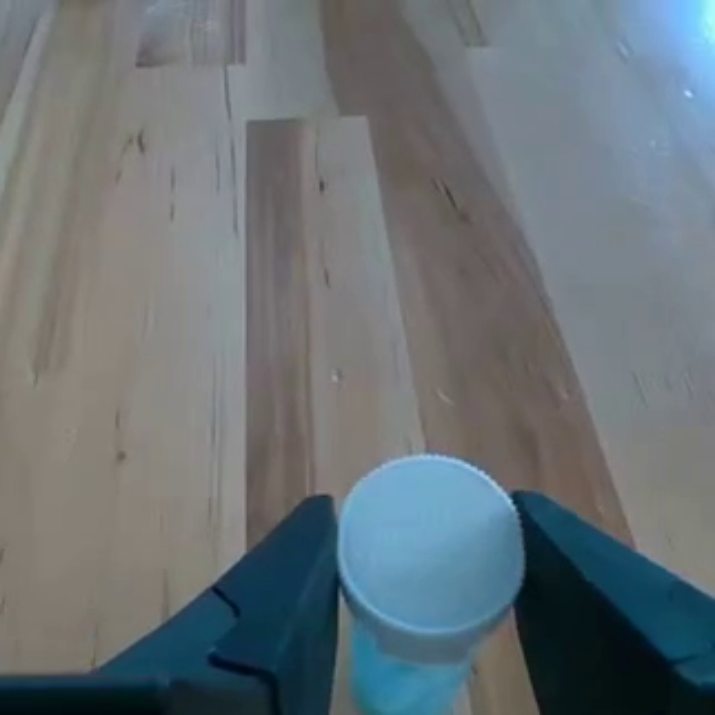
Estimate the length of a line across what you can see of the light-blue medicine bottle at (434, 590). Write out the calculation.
Actual span ≈ 2.3 cm
Edges: (348, 601), (522, 580)
Apparent span = √((522 - 348)² + (601 - 580)²) = 175 px
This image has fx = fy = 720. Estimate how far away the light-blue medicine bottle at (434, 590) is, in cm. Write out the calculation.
Distance from the camera = focal length · actual span / apparent span = 720 · 2.3 / 175 = 9.5 cm
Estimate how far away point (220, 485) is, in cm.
17.0
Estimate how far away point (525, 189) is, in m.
0.239
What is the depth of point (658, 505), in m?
0.169
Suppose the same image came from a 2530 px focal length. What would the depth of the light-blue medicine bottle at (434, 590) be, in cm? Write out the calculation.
Distance from the camera = focal length · actual span / apparent span = 2530 · 2.3 / 175 = 33.3 cm
